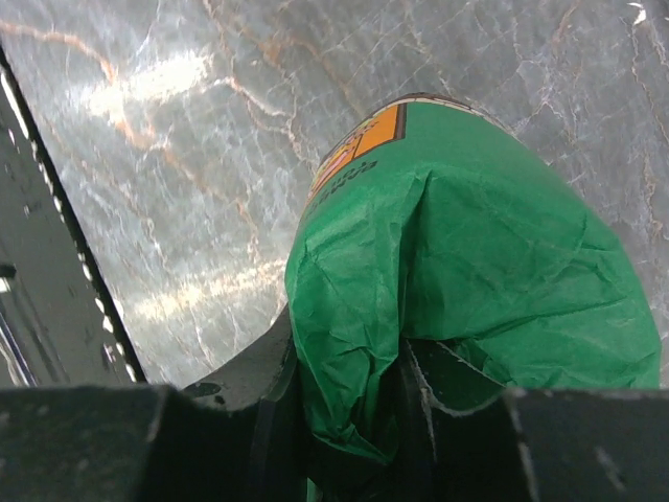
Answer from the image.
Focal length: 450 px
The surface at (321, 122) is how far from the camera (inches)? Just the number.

9.8

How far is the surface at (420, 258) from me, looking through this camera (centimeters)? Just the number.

9.5

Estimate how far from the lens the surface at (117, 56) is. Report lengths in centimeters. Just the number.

24.4

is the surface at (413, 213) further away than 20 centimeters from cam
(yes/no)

No.

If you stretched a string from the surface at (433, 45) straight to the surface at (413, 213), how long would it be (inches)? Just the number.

7.3

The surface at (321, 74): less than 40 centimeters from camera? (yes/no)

Yes.

